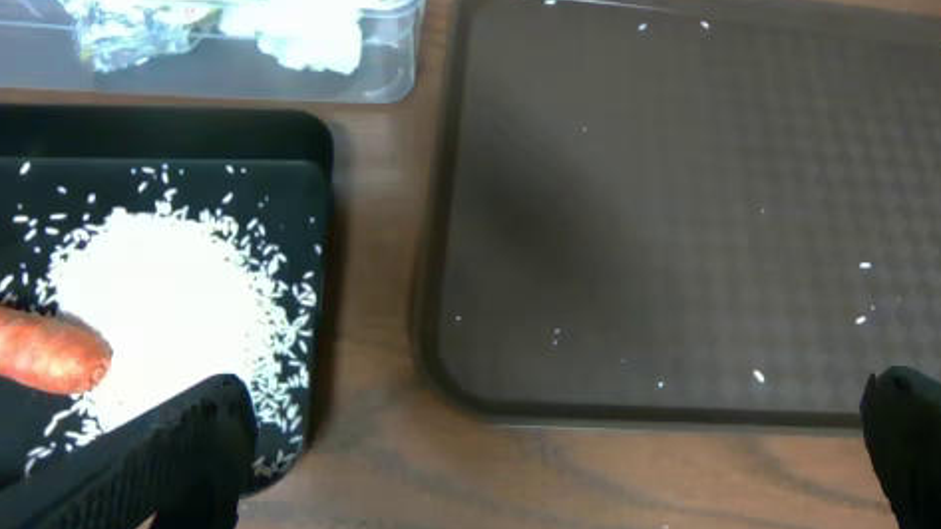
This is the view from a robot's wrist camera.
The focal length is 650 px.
How far past the fingertips, in the pointing direction, is the carrot at (46, 352)? Answer: ~154 millimetres
Is the carrot at (46, 352) located on the left relative to the gripper in this image? Reply YES or NO. Answer: YES
